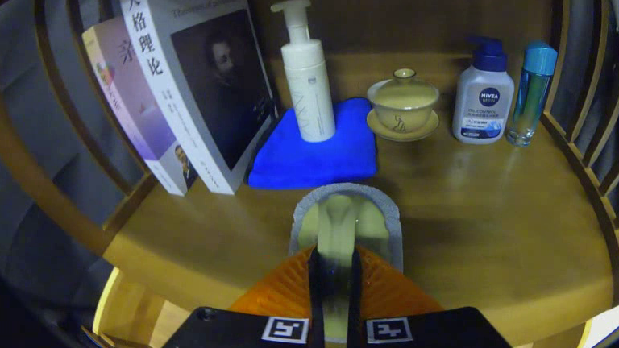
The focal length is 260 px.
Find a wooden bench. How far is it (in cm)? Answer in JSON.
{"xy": [488, 222], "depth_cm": 20.5}
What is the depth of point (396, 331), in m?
0.054
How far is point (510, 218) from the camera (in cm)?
20.2
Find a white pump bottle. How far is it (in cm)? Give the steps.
Location: (309, 81)
Endpoints: (284, 75), (325, 67)
Size in pixels = sqrt((325 - 284)^2 + (75 - 67)^2) = 42 px
Physical size ≈ 4.4 cm
Distance = focal length * physical size / size in pixels = 260 * 4.4 / 42 = 27.2 cm
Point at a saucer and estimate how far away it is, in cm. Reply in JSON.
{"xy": [404, 137], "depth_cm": 29.2}
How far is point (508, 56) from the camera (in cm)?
28.6
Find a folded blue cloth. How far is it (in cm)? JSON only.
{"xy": [334, 159], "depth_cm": 27.0}
